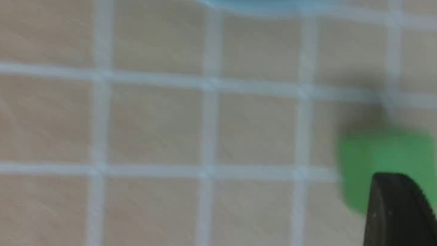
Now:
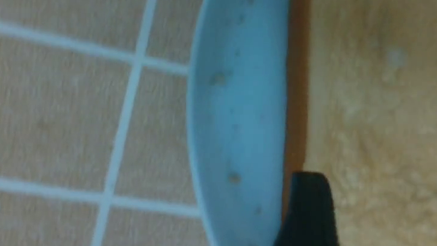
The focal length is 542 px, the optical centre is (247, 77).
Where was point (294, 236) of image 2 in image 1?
on the gripper
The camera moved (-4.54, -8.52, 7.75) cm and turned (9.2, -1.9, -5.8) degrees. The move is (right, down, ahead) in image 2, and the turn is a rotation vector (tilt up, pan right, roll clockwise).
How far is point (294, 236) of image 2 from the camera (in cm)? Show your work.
In image 1: it moves with the camera, so can't triangulate
Depth ~ 8.6 cm
